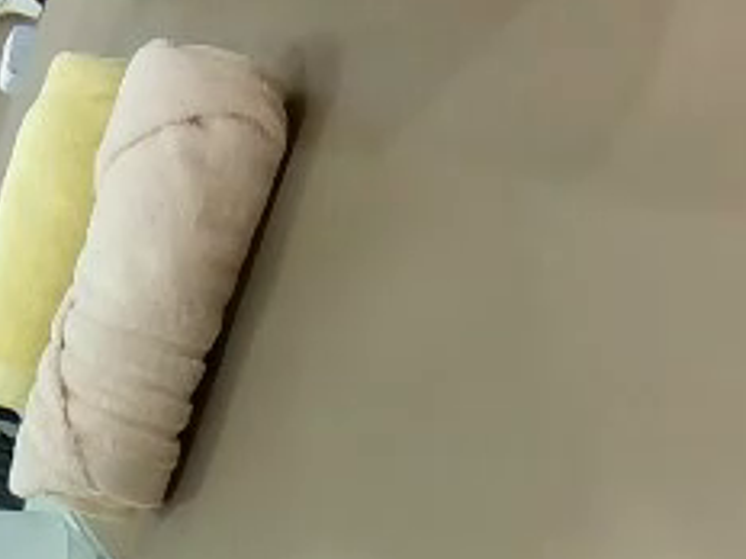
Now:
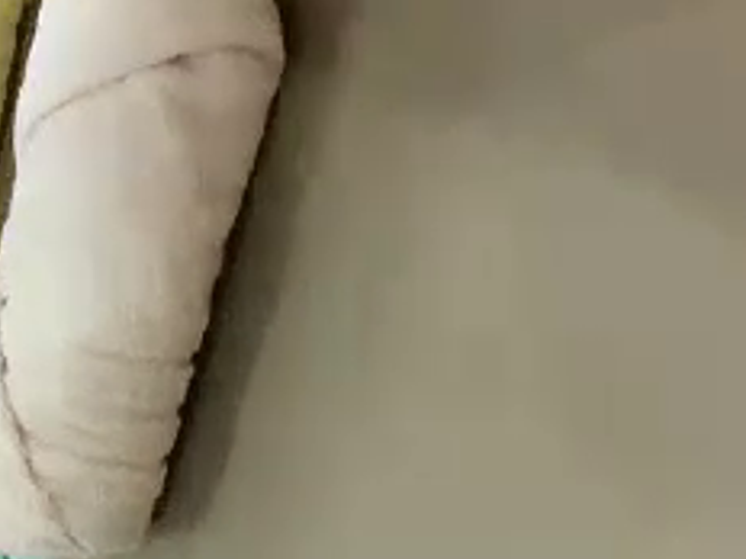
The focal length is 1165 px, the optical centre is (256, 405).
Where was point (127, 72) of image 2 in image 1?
[157, 128]
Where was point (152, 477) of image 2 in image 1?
[162, 443]
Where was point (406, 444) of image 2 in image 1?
[317, 389]
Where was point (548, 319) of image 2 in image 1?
[403, 272]
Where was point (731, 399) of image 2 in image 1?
[496, 293]
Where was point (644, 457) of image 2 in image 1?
[445, 352]
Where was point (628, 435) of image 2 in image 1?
[438, 339]
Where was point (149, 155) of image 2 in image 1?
[168, 186]
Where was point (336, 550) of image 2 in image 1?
[267, 484]
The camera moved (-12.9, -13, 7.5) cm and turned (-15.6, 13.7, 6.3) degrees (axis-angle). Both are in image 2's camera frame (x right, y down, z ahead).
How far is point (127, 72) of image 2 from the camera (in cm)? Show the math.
Same point in image 1: (157, 128)
Lens distortion: too large to triangulate
Depth ≈ 33.1 cm
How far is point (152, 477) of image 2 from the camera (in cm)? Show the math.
Same point in image 1: (162, 443)
Lens distortion: small
Corrected for the turn = (162, 443) rotated by (15.6, -13.7, -6.3) degrees = (-151, 141)
Disparity in y = 141 - 477 = -336 px
Pixels from centre = 141 - 405 = -264 px
Depth = (focal length × move down - pixels from centre × move ahead) / disparity = (1165 × (-13) - (-264) × 7.5) / (-336) = (-15145 - (-1980)) / (-336) = -13165 / (-336) = 39.2 cm
